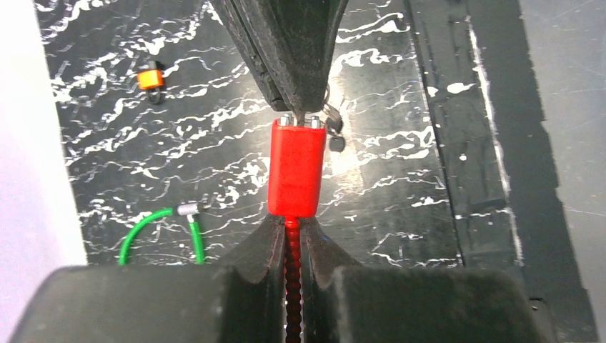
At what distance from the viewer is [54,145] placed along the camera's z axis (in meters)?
0.651

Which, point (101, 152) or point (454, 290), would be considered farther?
point (101, 152)

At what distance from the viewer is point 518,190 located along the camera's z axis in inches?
14.88

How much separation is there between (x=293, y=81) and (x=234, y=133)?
1.400 ft

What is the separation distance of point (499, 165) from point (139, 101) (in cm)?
58.9

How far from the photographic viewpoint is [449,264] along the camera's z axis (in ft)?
1.344

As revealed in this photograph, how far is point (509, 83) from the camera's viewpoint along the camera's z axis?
37.4cm

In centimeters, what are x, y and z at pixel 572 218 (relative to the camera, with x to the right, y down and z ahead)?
(32.6, 5.2, 36.2)

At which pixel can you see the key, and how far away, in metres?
(300,115), 0.101 metres

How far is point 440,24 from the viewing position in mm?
397

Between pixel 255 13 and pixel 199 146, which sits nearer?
pixel 255 13

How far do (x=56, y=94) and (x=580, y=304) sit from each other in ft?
3.103

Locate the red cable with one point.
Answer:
(291,286)

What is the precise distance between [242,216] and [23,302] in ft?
1.429

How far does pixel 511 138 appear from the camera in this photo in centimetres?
37.7

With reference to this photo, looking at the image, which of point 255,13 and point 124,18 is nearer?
point 255,13

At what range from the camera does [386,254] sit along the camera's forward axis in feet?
1.432

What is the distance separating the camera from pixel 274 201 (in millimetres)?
104

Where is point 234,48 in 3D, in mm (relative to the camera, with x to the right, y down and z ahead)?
(-101, -203, 498)
